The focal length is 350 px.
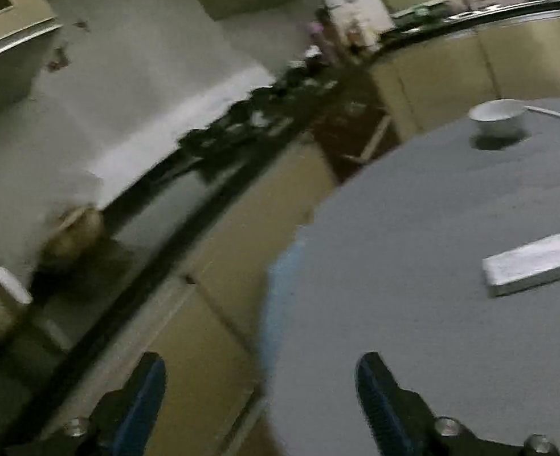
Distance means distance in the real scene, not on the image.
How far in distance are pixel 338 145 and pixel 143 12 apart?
0.975 meters

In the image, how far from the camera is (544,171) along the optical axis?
408 millimetres

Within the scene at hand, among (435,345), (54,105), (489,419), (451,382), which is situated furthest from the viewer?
(54,105)

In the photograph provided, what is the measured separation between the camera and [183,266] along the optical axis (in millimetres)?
446

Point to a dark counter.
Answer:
(157,230)

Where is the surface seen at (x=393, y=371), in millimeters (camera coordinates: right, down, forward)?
(110, 132, 297)

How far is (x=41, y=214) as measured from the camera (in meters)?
0.619

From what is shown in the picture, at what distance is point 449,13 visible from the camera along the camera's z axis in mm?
1492

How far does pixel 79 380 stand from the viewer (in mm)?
307

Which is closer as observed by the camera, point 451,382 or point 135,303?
point 451,382

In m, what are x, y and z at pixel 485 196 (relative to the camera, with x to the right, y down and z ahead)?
(0.297, -0.053, 0.443)

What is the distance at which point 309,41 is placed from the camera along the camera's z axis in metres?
1.954

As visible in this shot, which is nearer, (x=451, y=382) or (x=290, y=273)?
(x=451, y=382)

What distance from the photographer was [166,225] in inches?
19.22

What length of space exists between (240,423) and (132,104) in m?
1.012

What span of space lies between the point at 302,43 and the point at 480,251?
1967mm

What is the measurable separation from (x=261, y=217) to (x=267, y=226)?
1.9 centimetres

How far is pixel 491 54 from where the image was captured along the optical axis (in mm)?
1132
